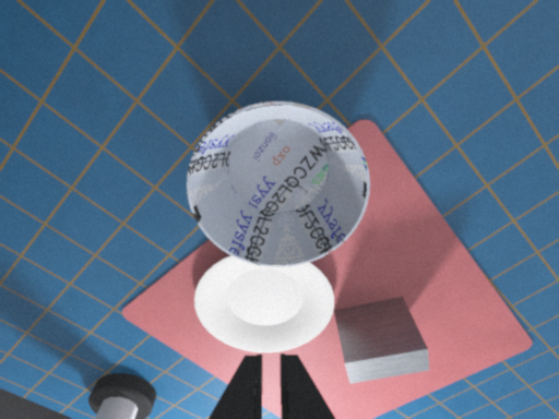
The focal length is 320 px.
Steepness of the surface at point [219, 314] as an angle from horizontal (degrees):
22°
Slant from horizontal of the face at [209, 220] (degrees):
72°
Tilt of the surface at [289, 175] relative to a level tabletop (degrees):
0°
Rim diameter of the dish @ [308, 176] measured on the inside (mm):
140 mm
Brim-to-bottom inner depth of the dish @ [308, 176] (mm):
57 mm
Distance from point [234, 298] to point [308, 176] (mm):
177 mm
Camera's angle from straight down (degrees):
29°
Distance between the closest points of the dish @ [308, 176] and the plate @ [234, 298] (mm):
25 mm
